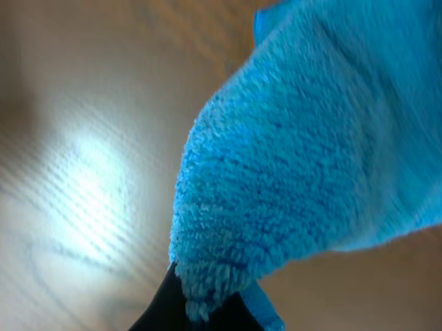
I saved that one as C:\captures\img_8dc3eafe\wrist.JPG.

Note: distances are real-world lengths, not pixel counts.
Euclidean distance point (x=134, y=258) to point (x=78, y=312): 0.082 meters
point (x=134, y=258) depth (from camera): 0.253 meters
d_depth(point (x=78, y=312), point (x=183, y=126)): 0.040 meters
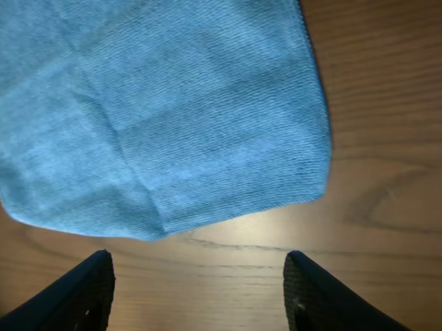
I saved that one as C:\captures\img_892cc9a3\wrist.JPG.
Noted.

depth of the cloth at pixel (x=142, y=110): 0.224 meters
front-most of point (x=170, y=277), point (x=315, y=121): Point (x=315, y=121)
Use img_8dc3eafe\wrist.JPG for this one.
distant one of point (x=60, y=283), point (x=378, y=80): Point (x=60, y=283)
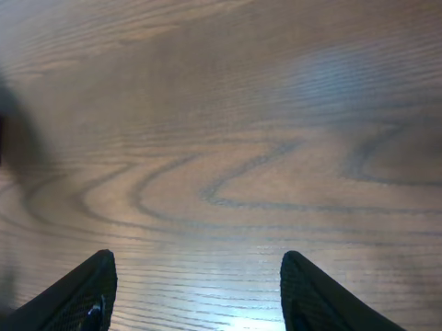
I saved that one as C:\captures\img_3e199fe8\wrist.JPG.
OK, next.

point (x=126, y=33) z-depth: 0.419 meters
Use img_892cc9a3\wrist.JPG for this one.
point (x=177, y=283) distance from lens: 0.288 meters
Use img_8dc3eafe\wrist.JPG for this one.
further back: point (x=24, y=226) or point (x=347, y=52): Point (x=24, y=226)
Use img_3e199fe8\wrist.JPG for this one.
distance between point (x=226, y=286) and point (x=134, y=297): 0.110 meters
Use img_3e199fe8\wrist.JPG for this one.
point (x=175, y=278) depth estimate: 0.308 meters
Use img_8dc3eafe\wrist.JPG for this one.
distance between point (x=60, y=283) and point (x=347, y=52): 0.294 meters
